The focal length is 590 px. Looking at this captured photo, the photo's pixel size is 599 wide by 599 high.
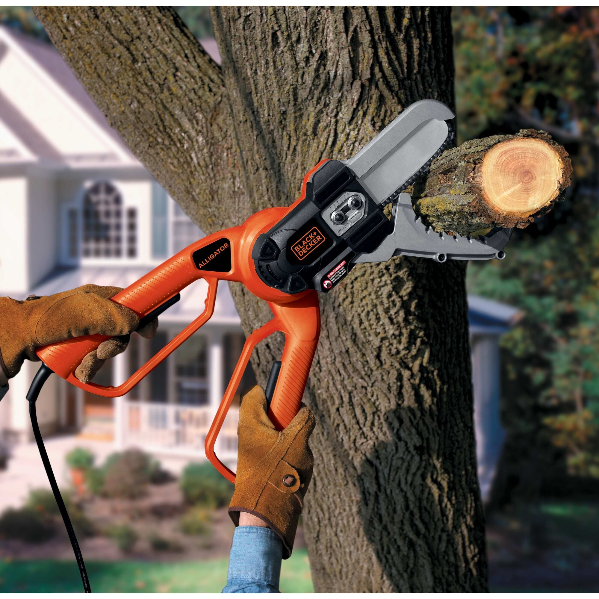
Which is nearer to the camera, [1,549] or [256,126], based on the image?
[256,126]

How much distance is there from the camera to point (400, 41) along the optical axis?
1740 mm

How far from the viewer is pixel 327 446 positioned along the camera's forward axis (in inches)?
78.0

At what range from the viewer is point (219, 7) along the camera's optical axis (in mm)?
1860

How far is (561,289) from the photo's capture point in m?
13.8

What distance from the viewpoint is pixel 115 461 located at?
10.3m

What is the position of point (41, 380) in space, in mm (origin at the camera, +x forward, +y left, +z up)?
(1444, 634, -199)

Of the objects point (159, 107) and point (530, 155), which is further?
point (159, 107)

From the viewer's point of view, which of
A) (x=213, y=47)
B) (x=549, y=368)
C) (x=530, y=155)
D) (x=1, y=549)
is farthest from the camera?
(x=549, y=368)

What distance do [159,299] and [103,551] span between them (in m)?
9.38

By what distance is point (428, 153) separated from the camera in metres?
1.44

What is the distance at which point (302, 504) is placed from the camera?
4.62 feet

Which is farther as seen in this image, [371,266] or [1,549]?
[1,549]

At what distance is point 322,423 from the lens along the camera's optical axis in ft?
6.44

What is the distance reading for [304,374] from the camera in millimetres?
1499

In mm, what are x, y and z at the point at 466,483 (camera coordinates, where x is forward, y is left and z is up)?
(2080, -590, -649)

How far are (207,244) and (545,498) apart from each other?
14.4 meters

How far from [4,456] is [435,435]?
1060 cm

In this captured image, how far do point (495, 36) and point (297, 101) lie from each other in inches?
457

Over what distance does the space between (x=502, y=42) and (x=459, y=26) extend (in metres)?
0.94

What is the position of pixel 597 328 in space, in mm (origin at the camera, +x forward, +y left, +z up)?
(12938, -6544, -628)

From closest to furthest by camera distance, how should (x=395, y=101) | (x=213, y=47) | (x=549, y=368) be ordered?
1. (x=395, y=101)
2. (x=213, y=47)
3. (x=549, y=368)

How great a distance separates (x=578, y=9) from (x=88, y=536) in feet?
41.2
